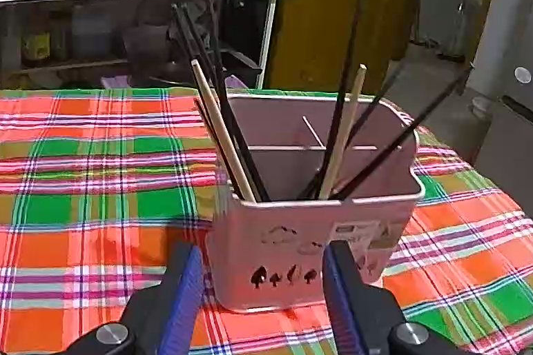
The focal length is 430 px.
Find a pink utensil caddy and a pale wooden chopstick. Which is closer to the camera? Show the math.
Pink utensil caddy: at (264, 250), depth ≈ 29.1 cm
Pale wooden chopstick: at (226, 144), depth ≈ 24.6 cm
Depths: 24.6 < 29.1
Closer to the camera: pale wooden chopstick
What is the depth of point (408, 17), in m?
3.320
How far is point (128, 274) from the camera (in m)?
0.322
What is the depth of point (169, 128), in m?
0.557
